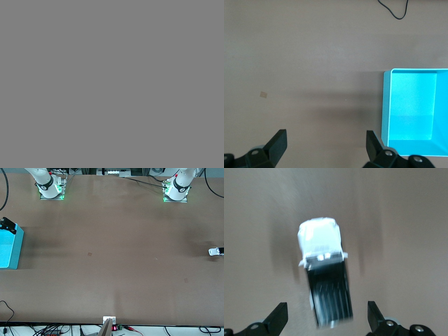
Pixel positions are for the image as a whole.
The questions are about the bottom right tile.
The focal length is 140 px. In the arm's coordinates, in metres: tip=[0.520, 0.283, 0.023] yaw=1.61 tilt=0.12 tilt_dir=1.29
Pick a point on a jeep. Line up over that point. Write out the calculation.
Jeep: pixel (324, 280)
Spot straight below the gripper: (328, 304)
Error right in the picture ≈ -0.005 m
Error up in the picture ≈ 0.035 m
Picture right, in the arm's axes = (cos(yaw), sin(yaw)) = (cos(1.61), sin(1.61)) = (-0.039, 0.999)
Picture up, in the arm's axes = (-sin(yaw), cos(yaw)) = (-0.999, -0.039)
Move = error right × picture right + error up × picture up = -0.005 × (-0.039, 0.999) + 0.035 × (-0.999, -0.039) = (-0.035, -0.006) m
Goal = tip + move = (0.520, 0.283) + (-0.035, -0.006) = (0.485, 0.277) m
Distance to move = √((-0.035)² + (-0.006)²) = 0.036 m
Already lined up (within 0.02 m)? 0.036 ≥ 0.02, so no
